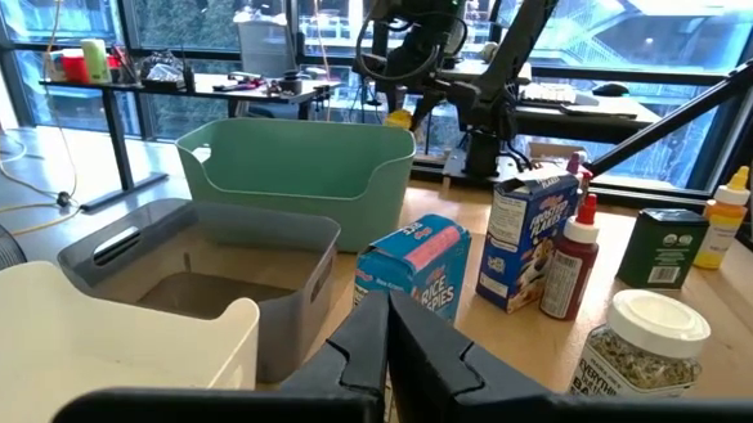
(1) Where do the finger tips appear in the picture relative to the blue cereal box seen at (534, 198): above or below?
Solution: below
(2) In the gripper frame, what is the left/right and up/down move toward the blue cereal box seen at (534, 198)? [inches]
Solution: 5.9 in to the right, then 1.4 in down
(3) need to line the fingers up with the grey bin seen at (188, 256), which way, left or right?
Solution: left
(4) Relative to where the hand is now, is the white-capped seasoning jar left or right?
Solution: right
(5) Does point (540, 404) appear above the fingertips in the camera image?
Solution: no
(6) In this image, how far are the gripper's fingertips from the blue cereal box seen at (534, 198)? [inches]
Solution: 11.4 in
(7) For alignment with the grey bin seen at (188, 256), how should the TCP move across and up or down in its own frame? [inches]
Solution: 7.0 in to the left, then 4.6 in down
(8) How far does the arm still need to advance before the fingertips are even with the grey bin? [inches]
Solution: 12.2 in
